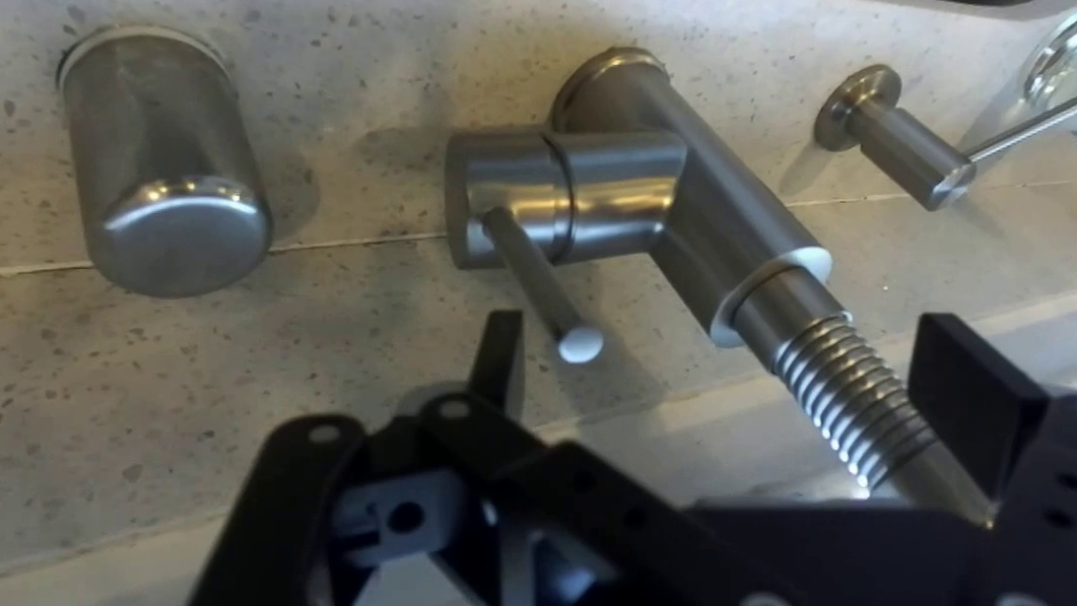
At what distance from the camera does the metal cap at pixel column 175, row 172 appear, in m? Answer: roughly 0.171 m
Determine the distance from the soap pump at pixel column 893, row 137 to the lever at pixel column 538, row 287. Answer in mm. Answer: roughly 259 mm
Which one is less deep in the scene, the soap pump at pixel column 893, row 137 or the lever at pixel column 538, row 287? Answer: the lever
